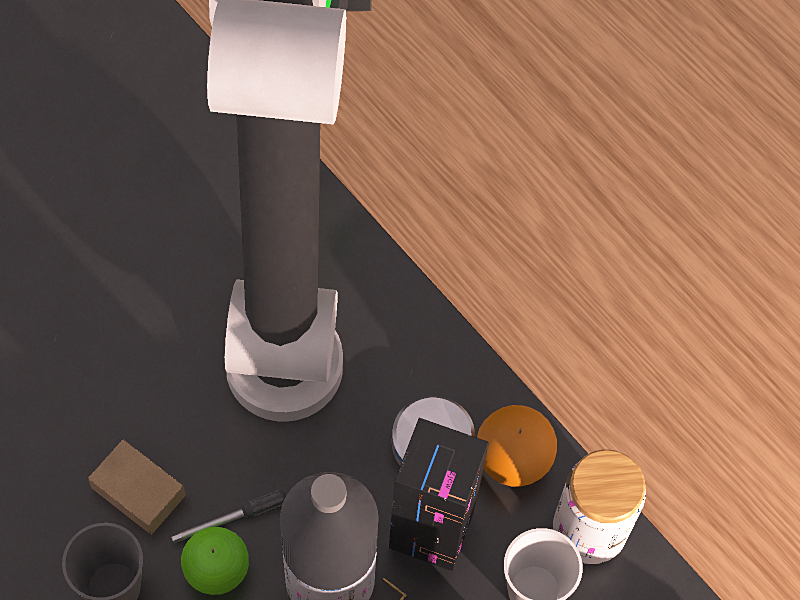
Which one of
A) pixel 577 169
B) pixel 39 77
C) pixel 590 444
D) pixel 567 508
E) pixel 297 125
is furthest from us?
pixel 577 169

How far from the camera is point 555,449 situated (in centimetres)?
186.2

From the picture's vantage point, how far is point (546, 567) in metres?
1.854

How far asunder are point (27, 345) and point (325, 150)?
89.0 cm

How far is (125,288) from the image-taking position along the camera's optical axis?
1977 mm

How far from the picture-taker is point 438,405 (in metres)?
1.895

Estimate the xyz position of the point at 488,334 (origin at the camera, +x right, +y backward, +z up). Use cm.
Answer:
(12.7, -263.0, -4.9)

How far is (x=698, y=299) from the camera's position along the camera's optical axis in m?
2.662

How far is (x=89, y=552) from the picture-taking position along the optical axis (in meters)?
1.806

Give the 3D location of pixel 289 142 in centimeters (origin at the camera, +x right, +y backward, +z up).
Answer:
(-9.3, -154.4, 13.2)

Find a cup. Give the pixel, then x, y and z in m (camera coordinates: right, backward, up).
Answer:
[542,566], at (0.144, -1.856, -0.269)

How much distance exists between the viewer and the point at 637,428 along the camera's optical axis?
101.47 inches

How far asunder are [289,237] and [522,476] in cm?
37.3

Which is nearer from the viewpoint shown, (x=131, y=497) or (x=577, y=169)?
(x=131, y=497)

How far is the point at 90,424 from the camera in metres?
1.912

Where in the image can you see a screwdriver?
[245,511]

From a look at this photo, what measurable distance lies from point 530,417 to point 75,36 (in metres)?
0.703

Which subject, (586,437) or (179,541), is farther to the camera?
(586,437)

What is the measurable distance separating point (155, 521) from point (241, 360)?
7.36 inches
